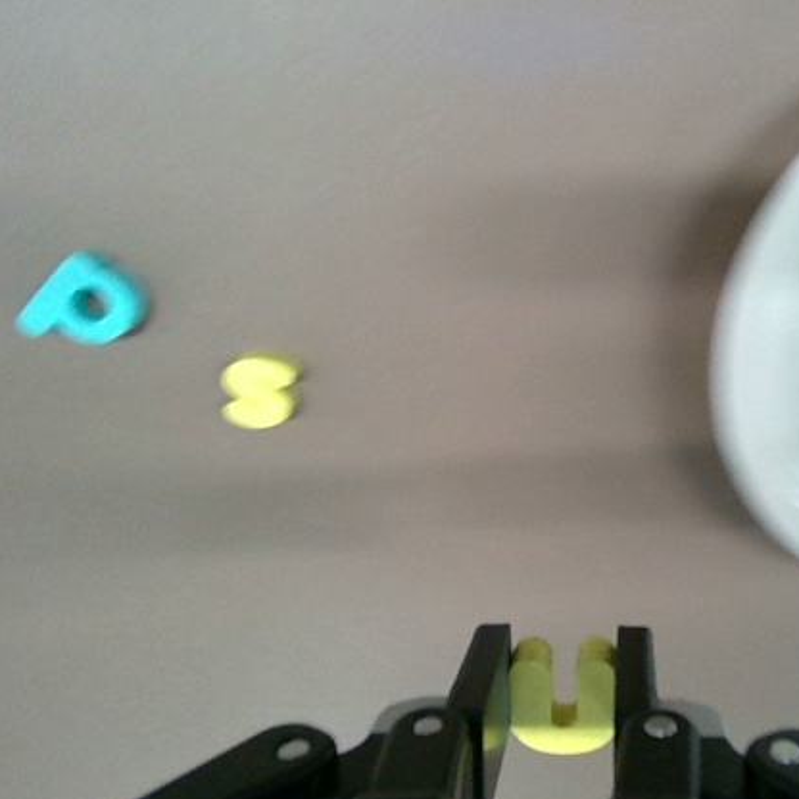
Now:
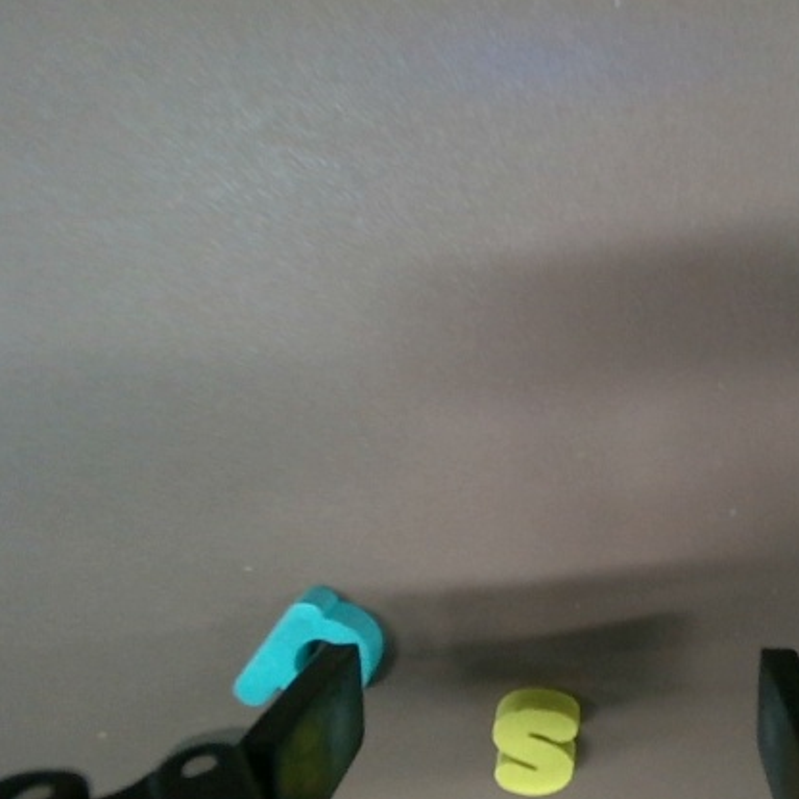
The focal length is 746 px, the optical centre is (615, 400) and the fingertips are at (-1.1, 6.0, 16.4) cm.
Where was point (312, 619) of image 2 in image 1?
[80, 274]
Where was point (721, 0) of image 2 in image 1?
out of view
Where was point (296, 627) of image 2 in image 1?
[67, 279]
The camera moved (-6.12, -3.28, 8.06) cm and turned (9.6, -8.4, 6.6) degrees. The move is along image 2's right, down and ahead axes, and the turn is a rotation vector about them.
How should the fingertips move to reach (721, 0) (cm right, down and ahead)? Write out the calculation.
In image 1: out of view, so can't triangulate
Depth by eye ≈ 14.7 cm
Right of the camera = (x - centre x) × depth / focal length = (721 - 615) × 14.7 / 746 = 2.1 cm
Down from the camera = (y - centre y) × depth / focal length = (0 - 400) × 14.7 / 746 = -7.9 cm
From the fingertips = (right, down, depth) - fingertips = (2.1, -7.9, 14.7) - (-1.1, 6.0, 16.4) = (3.2, -13.9, -1.7) cm
Would closing now pinch that exact spot? no
